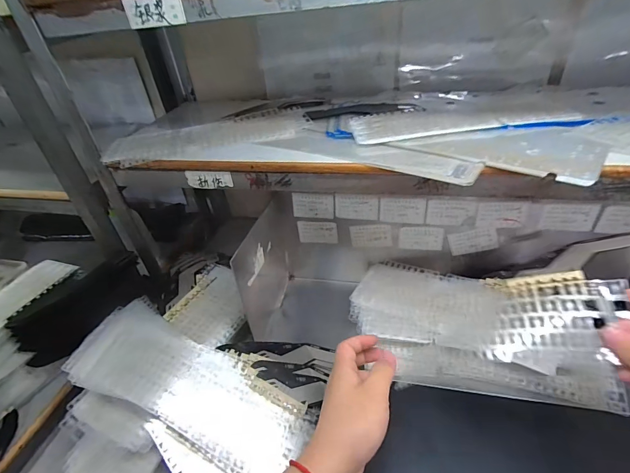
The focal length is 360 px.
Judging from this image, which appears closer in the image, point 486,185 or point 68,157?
point 486,185

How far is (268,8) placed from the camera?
311 mm

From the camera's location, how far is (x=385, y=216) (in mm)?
509

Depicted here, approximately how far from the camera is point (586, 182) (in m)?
0.306

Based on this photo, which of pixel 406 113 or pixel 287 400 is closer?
pixel 287 400

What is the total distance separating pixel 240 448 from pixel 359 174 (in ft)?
1.013

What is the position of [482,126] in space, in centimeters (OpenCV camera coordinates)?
(18.4, -12.1, 40.6)

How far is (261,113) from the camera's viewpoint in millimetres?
514

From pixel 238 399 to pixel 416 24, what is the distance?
56.0cm

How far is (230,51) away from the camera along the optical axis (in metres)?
0.604

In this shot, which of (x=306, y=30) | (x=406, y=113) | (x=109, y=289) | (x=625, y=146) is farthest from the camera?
(x=306, y=30)

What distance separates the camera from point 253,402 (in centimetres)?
39.3

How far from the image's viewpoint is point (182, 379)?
384 mm

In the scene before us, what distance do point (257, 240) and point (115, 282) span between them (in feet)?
0.818

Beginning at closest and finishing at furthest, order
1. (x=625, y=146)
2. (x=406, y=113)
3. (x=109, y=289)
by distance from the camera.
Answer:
(x=625, y=146), (x=406, y=113), (x=109, y=289)

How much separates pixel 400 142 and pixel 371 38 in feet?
0.866

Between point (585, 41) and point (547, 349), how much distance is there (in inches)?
17.96

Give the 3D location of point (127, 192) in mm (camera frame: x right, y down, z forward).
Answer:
(-418, -99, 782)

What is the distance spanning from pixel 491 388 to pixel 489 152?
10.78 inches

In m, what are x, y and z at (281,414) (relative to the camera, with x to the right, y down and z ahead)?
(-0.038, 0.197, 0.392)

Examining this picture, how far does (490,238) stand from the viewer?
0.496m

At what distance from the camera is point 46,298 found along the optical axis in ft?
1.475

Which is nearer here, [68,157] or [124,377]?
[124,377]
